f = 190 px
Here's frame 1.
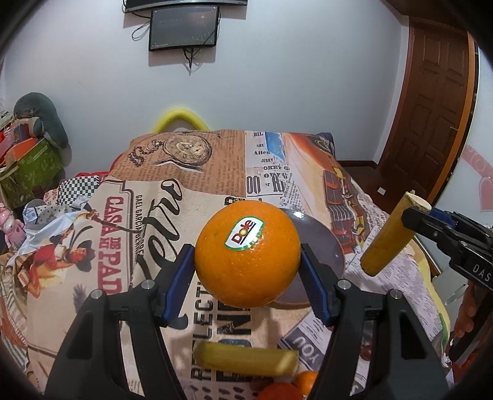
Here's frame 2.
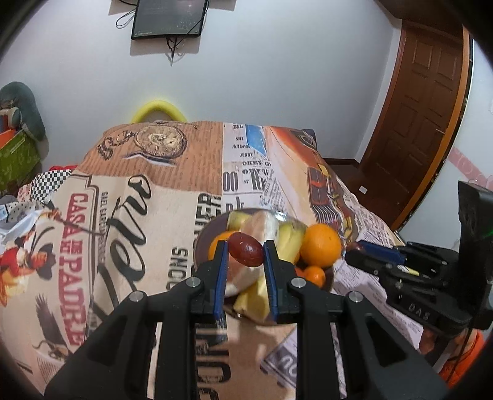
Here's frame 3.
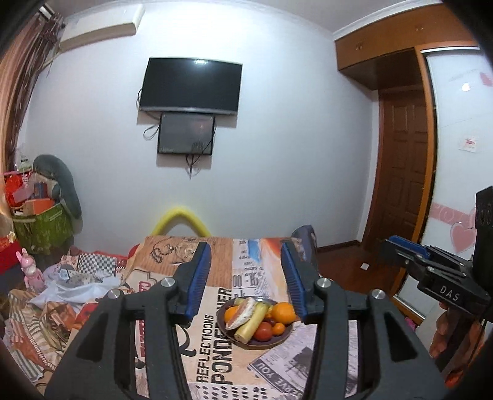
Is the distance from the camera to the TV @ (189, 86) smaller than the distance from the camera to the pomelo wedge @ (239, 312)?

no

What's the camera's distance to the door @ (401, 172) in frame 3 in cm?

Depth: 153.5 cm.

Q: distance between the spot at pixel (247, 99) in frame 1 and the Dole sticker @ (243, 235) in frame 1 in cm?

roughly 125.7 cm

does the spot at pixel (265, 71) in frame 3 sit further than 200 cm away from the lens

no

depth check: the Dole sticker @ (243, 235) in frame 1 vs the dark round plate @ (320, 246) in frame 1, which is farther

The dark round plate is deeper.

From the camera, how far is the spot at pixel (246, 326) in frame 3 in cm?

The depth is 33.4 cm.

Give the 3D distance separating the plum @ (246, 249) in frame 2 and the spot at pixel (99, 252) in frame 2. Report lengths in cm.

Estimated: 21.9 cm.

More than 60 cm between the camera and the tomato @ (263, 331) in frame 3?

no

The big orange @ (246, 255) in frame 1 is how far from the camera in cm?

The depth is 8.5 cm.

